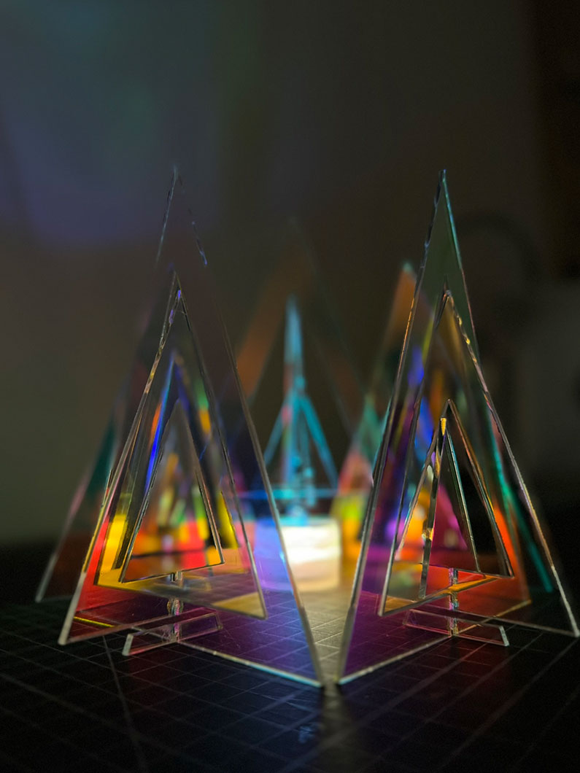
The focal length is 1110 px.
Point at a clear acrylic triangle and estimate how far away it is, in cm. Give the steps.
Pixel: (222, 487)
Edge pixels: (176, 174), (206, 649)
Apparent size = √((206 - 176)² + (649 - 174)²) = 476 px
Actual size ≈ 14.8 cm
Distance from the camera = focal length × actual size / apparent size = 1110 × 14.8 / 476 = 34.5 cm
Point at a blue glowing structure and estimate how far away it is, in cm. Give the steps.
Pixel: (298, 432)
Edge pixels: (290, 297), (304, 518)
Apparent size = √((304 - 290)² + (518 - 297)²) = 221 px
Actual size ≈ 10.1 cm
Distance from the camera = focal length × actual size / apparent size = 1110 × 10.1 / 221 = 50.7 cm
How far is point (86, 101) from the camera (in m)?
0.443
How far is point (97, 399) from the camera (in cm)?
45.7
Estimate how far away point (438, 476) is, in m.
0.339
